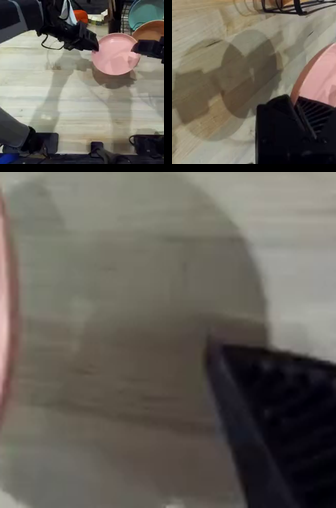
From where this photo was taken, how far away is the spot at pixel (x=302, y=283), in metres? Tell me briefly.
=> About 0.35 meters from the camera.
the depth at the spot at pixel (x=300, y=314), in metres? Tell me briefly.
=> Close to 0.35 meters.
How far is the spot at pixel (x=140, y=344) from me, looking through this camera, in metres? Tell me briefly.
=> About 0.37 meters from the camera.
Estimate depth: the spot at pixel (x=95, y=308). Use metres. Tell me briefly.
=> Somewhere near 0.38 meters.
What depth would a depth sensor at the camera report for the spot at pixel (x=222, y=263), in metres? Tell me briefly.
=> Approximately 0.36 meters.
